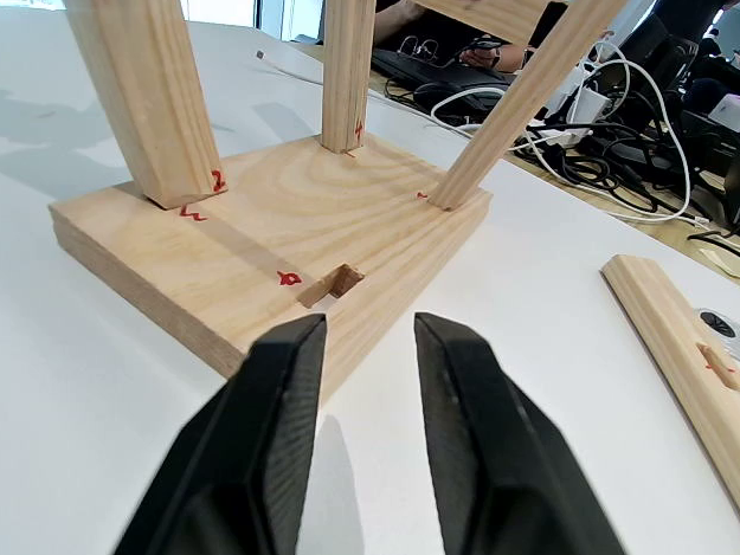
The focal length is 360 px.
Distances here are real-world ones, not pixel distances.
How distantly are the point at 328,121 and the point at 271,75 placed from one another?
0.850ft

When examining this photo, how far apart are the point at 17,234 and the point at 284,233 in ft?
0.409

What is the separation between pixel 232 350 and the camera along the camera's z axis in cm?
12.7

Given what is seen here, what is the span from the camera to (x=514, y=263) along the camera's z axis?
270 millimetres

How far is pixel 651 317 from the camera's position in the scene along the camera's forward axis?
230 mm

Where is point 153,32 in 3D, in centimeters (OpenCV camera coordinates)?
(-8.1, -9.2, 14.0)

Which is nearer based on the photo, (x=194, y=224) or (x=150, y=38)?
(x=150, y=38)

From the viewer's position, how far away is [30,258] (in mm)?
162

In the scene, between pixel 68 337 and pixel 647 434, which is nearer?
pixel 68 337

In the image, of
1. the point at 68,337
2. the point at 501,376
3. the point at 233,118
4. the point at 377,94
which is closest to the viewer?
the point at 501,376

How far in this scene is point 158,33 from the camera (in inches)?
5.56

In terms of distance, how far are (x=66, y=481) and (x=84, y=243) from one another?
95 mm

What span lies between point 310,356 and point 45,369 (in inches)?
4.35

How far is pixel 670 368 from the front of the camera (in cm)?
20.6

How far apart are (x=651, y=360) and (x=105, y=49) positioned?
31.5cm

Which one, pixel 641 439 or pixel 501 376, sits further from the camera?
pixel 641 439

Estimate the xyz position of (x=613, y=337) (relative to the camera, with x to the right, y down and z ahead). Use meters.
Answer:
(0.157, 0.039, 0.230)

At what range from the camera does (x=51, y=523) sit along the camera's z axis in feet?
0.310

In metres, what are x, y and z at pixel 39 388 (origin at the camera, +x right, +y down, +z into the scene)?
(-0.114, 0.038, 0.121)

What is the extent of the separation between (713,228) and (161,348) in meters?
0.683

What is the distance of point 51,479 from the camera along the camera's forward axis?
0.335 feet

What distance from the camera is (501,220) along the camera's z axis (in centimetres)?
31.8

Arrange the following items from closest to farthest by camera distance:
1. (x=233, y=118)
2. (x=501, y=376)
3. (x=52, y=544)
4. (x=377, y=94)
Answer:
(x=501, y=376), (x=52, y=544), (x=233, y=118), (x=377, y=94)
